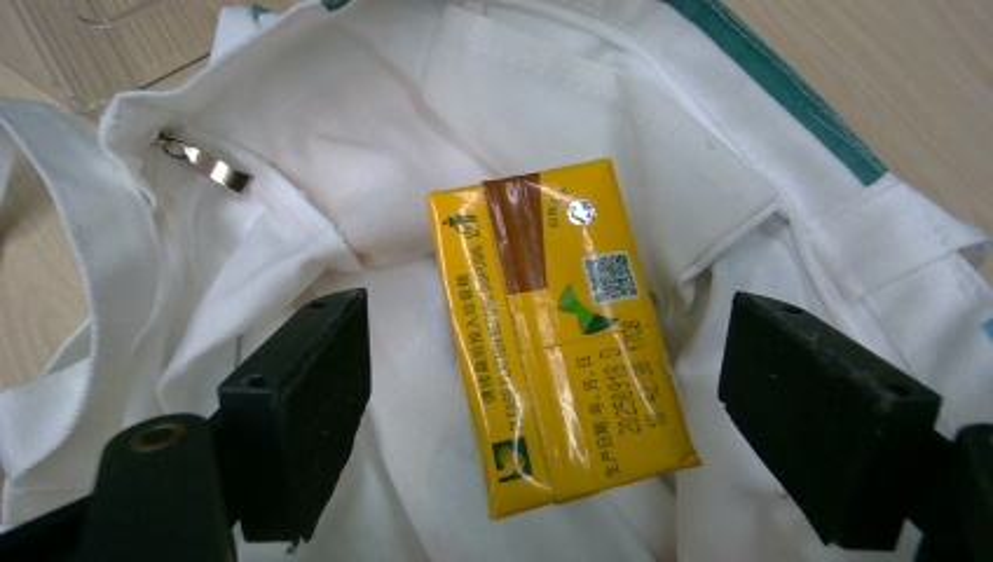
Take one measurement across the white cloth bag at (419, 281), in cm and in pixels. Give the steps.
Real size ≈ 24.5 cm
Edge pixels: (85, 281), (982, 281)
Apparent size = 982 - 85 = 897 px
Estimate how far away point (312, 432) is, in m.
0.072
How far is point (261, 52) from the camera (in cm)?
17.6
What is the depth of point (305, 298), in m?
0.203
